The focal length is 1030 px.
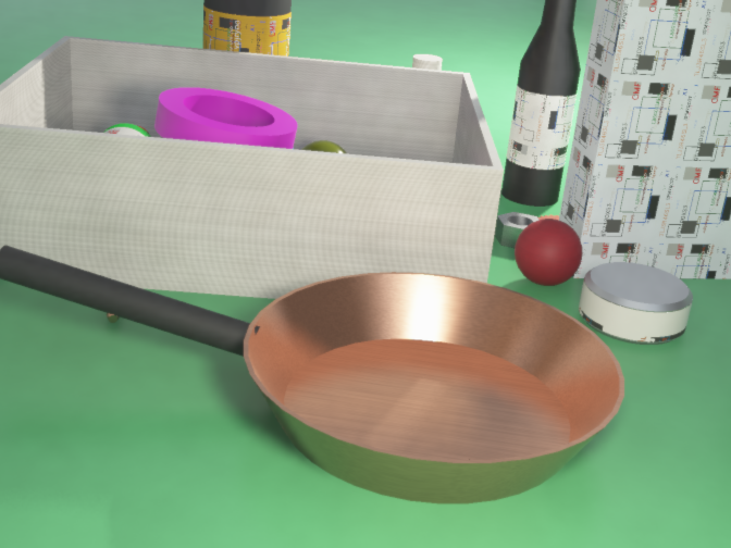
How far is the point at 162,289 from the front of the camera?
79.9 centimetres

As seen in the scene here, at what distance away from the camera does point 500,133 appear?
4.172ft

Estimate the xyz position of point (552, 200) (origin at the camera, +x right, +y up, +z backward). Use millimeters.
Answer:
(191, 75, -1046)

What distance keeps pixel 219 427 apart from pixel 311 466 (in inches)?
2.67

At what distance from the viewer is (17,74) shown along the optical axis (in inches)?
34.49

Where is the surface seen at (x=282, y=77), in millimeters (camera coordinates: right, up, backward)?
(-83, 195, -1026)

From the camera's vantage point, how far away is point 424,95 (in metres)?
1.032

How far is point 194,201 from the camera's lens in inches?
30.25

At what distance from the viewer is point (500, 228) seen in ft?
3.081

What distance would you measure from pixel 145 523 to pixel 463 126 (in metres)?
0.552

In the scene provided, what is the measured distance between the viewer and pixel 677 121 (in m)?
0.836

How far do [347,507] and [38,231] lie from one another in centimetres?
35.2

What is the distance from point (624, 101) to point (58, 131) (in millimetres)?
438

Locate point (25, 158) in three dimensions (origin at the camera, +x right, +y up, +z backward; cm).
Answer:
(-24.7, 8.4, -75.6)

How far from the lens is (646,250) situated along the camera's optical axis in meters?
0.884

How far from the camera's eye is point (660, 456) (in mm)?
644

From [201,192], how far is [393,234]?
0.146m
